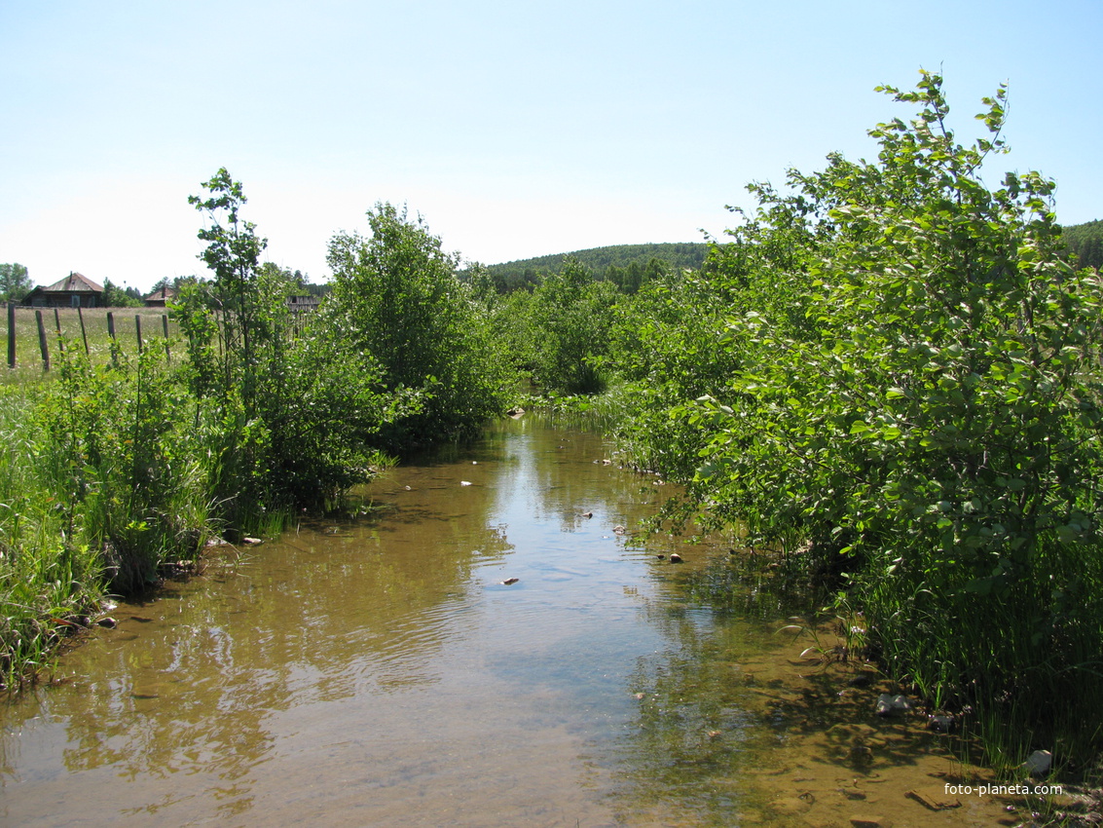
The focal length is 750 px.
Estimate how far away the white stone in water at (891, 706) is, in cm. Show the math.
Endpoints: (876, 706), (910, 706)
True size ~ 21.8 cm
Size in the image = 910 - 876 = 34 px
Distance from the camera = focal length * true size / size in the image = 750 * 21.8 / 34 = 480.9 cm
